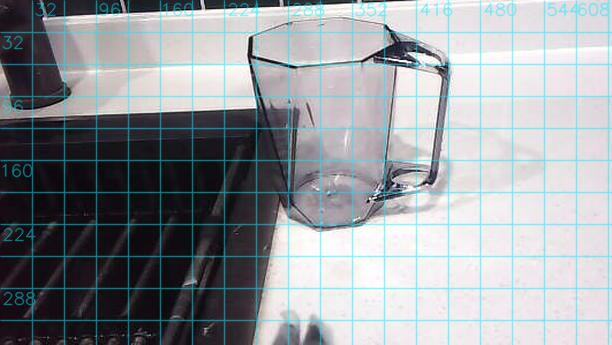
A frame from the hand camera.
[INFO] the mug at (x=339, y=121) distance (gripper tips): 7 inches.
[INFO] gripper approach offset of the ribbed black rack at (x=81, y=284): 7 inches.
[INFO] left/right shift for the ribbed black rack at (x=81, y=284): Left by 7 inches.
